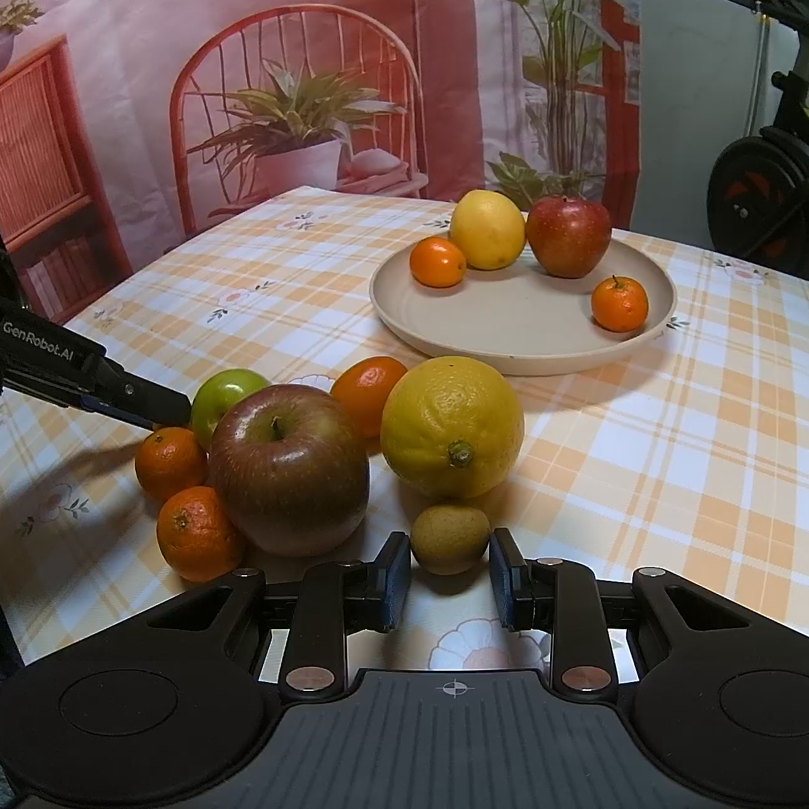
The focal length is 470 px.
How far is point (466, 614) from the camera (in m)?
0.157
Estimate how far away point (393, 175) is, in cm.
71.4
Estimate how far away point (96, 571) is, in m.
0.173
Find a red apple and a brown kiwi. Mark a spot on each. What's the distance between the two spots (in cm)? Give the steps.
Red apple: pixel (569, 236), depth: about 28.4 cm
Brown kiwi: pixel (451, 537), depth: about 13.7 cm
Gap across the image: about 17.9 cm
Depth gap = 28.4 - 13.7 = 14.7 cm
Distance = sqrt(gap across the image^2 + depth gap^2) = sqrt(17.9^2 + 14.7^2) = 23.2 cm
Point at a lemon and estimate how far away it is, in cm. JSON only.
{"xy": [487, 229], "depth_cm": 30.6}
